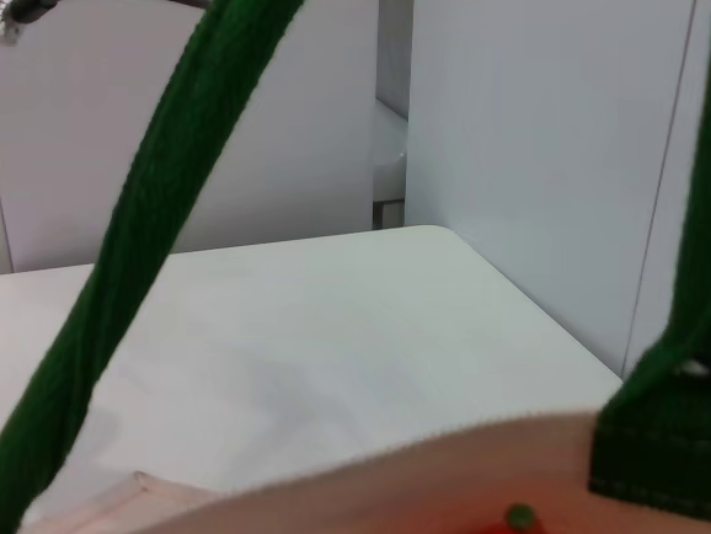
At what distance from the camera does the point at [321, 202] appear? [millimeters] -> 800
the depth at the point at [95, 521]? [millimeters] -> 408
Could you work out the distance between the point at [95, 521] and the point at [565, 127]? [millimeters] -> 406
I want to know how far the point at [426, 118] is from the point at [418, 151]. [millimeters] -> 42
Measure how far the point at [347, 107] and the point at [212, 473] are from each other. [millimeters] -> 439
Please tell me the depth of the point at [212, 473] as seen from the camera. [millimeters] -> 439
which one is more distant the point at [565, 127] or the point at [418, 151] -> point at [418, 151]
